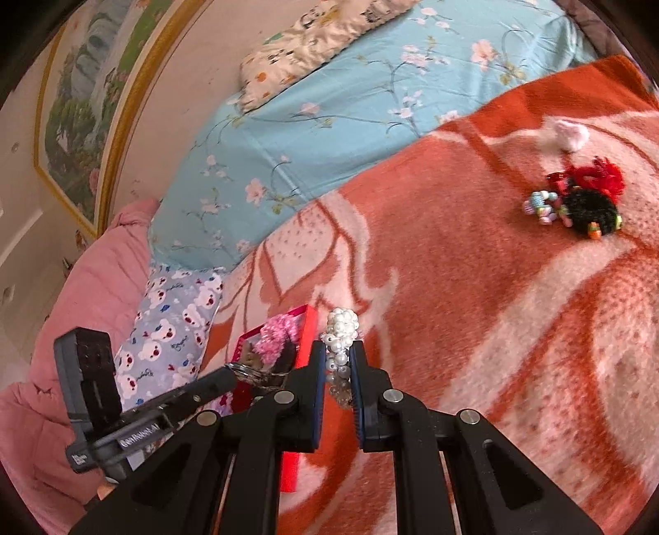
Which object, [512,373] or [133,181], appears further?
[133,181]

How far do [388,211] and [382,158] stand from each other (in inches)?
4.91

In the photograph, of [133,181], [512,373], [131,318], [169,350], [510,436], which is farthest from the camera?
[133,181]

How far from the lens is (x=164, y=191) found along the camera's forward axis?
0.84 meters

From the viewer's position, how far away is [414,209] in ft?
1.22

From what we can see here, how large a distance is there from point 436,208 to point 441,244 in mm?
68

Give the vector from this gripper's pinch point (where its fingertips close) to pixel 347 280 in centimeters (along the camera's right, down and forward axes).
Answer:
(2.1, -4.0, 29.8)

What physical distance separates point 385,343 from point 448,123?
39.1 centimetres

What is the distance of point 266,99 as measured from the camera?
414mm

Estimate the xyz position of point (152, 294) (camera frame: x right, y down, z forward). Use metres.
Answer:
(-0.567, 0.039, 0.644)

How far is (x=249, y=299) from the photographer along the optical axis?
2.003 ft

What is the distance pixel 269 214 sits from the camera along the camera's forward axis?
1.916ft

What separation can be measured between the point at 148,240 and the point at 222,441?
1000mm

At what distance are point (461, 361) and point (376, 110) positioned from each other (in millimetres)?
444

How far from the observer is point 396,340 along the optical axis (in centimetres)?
29.0

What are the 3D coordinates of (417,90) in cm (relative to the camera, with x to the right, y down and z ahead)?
(15.5, -35.7, 35.5)

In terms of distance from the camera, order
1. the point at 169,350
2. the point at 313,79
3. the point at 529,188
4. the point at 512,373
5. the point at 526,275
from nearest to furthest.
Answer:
the point at 512,373
the point at 526,275
the point at 529,188
the point at 313,79
the point at 169,350

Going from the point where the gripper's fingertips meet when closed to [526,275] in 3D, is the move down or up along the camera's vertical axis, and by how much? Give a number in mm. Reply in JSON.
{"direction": "up", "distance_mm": 42}

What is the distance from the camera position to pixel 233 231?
2.079ft

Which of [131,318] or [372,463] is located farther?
[131,318]

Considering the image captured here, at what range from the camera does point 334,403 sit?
0.30 meters

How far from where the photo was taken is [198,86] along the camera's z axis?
1.765 feet

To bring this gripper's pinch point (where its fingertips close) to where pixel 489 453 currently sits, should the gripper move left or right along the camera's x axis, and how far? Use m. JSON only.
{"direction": "right", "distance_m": 0.042}

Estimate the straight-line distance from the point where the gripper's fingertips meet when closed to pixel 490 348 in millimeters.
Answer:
146

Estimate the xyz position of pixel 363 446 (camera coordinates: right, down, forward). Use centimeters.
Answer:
(0.9, 4.8, 6.3)

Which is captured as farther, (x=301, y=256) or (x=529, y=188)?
(x=301, y=256)

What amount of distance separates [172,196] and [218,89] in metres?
0.36
